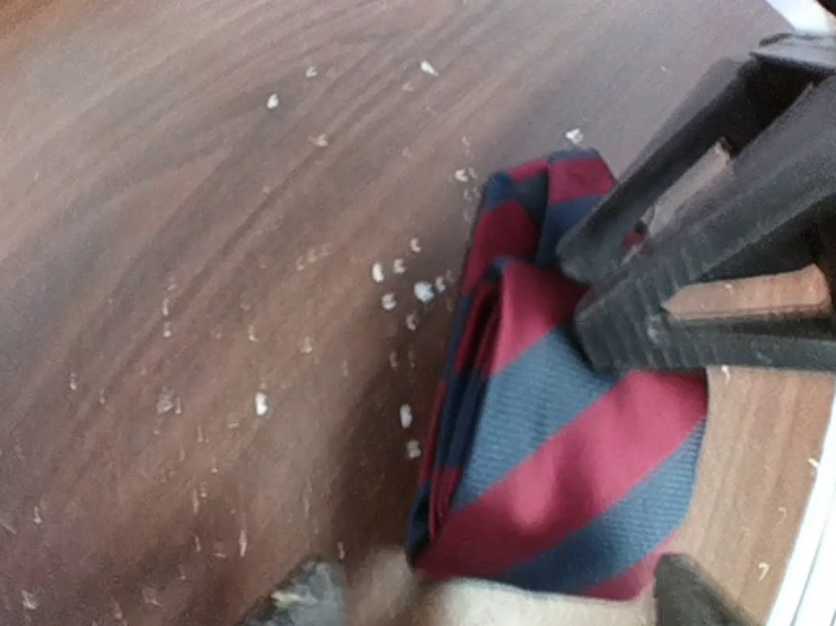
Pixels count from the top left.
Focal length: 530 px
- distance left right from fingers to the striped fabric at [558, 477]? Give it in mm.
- 13 millimeters to the right
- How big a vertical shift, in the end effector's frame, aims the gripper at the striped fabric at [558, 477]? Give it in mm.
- 11 millimeters up
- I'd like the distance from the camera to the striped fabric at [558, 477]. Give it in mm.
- about 106 millimeters
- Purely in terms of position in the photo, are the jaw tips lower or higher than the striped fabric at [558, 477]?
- lower
